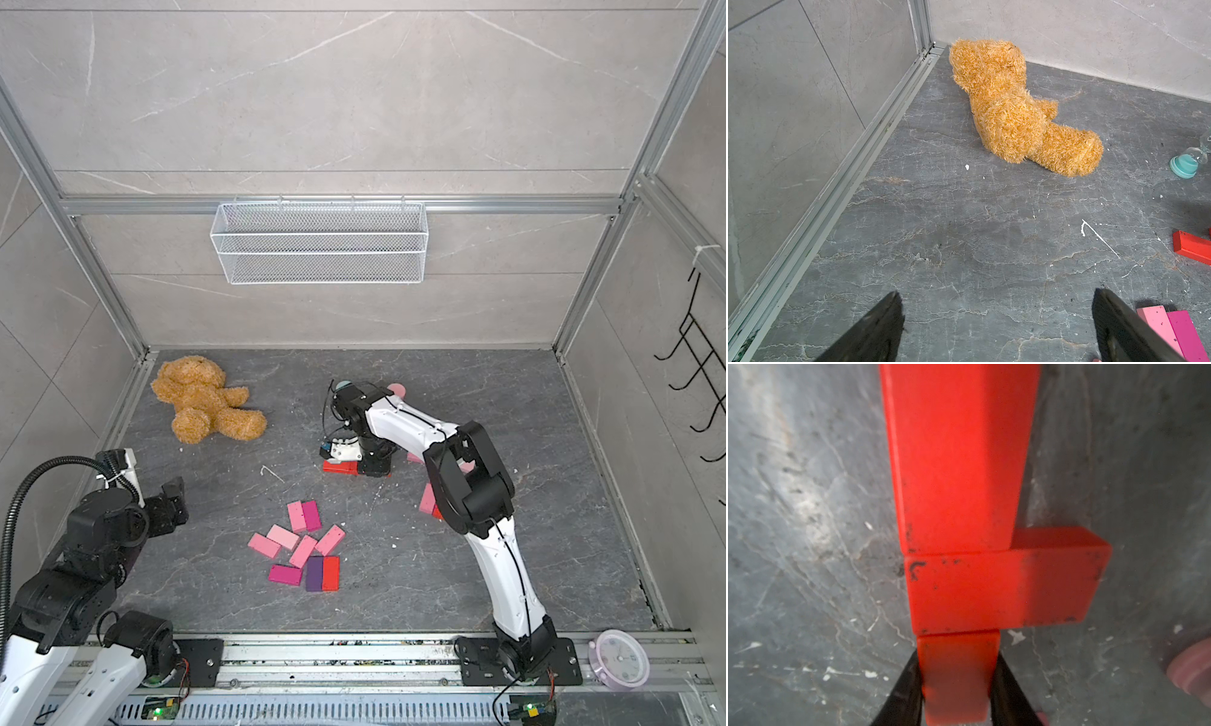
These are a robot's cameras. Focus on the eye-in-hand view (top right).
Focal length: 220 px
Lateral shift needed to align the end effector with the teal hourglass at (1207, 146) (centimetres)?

33.0 right

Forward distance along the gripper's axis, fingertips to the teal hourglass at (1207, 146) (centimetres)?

27.4

